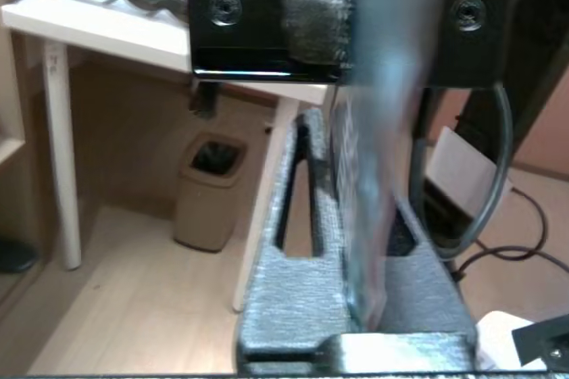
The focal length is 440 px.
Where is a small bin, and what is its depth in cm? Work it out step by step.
Pixel: (207, 206)
Edge pixels: (199, 249), (217, 135)
Size in the image = sqrt((217 - 199)^2 + (249 - 135)^2) = 115 px
Actual size: about 34.8 cm
Depth = focal length * actual size / size in the image = 440 * 34.8 / 115 = 133.1 cm
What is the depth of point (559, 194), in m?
2.11
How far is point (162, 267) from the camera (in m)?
1.25
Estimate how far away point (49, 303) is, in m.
1.09
